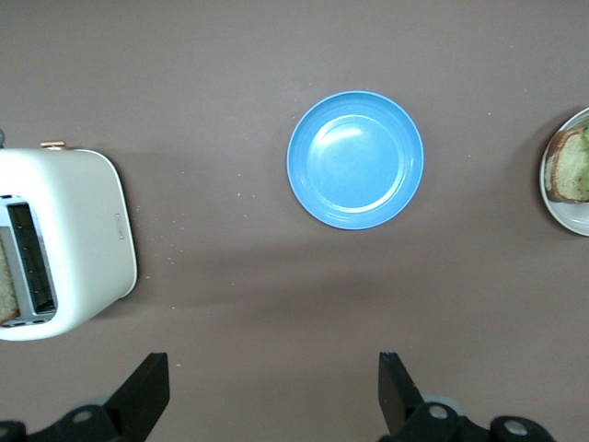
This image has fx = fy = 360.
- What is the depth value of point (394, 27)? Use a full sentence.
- The distance from the camera to point (394, 27) is 0.509 meters.
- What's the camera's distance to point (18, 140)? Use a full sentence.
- The camera's distance to point (18, 140) comes out to 0.533 meters.
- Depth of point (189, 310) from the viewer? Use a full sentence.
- The distance from the camera to point (189, 310) is 0.575 meters.
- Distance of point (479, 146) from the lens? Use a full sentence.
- Relative to the camera, point (479, 146) sits at a depth of 0.535 meters.
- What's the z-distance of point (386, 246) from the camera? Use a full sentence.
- Point (386, 246) is at a depth of 0.559 meters.
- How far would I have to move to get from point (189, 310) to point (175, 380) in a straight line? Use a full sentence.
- Point (175, 380) lies at a distance from point (189, 310) of about 0.128 meters.
